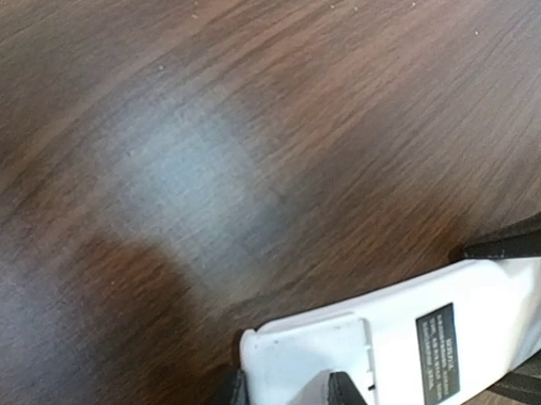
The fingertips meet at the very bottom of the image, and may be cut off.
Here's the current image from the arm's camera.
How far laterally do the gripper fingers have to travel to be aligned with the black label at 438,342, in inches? Something like 2.0 in to the right.
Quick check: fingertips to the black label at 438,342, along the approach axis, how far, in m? Approx. 0.016 m.
